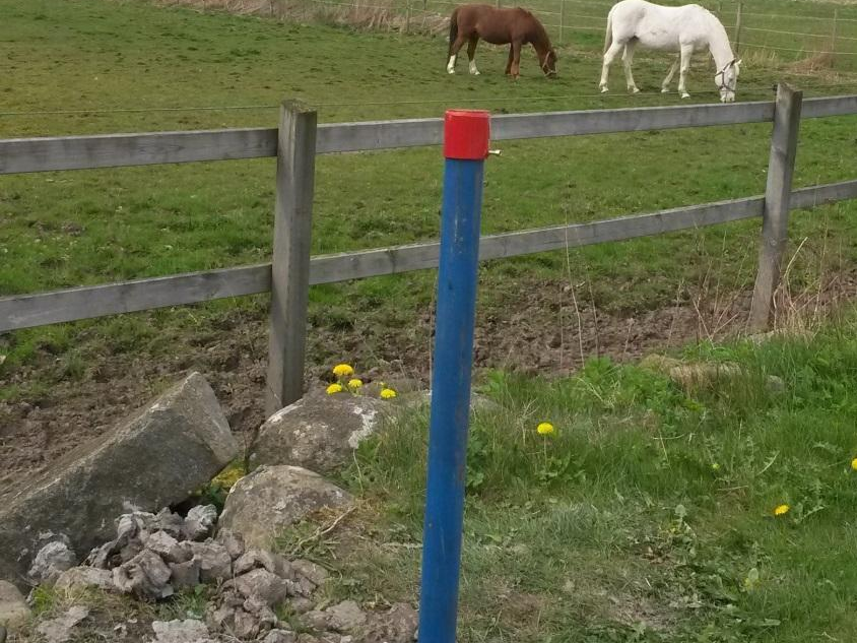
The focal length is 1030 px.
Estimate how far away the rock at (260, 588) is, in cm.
242.4
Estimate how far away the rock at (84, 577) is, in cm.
247.9
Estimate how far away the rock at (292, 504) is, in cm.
290.4
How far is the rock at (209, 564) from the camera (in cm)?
256.8
